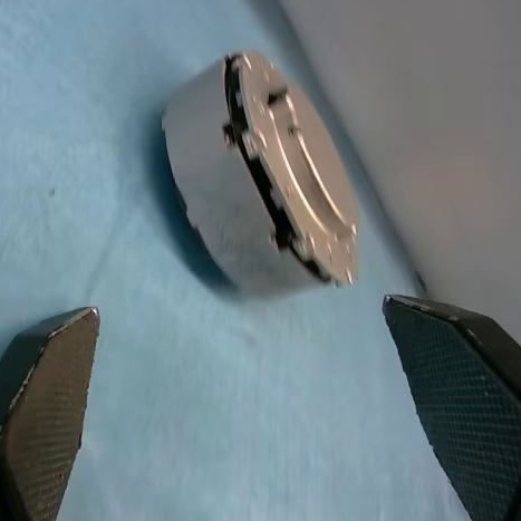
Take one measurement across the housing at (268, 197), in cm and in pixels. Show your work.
True span ≈ 8.0 cm
Edge pixels: (208, 66), (309, 286)
Span in the image = √((309 − 208)² + (286 − 66)²) = 242 px
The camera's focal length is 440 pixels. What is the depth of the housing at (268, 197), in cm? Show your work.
Distance from the camera = focal length × true span ÷ span in the image = 440 × 8.0 ÷ 242 = 14.5 cm
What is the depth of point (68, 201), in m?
0.12
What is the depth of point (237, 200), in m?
0.13
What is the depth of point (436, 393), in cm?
8.3
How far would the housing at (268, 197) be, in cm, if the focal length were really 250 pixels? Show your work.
Distance from the camera = focal length × true span ÷ span in the image = 250 × 8.0 ÷ 242 = 8.3 cm
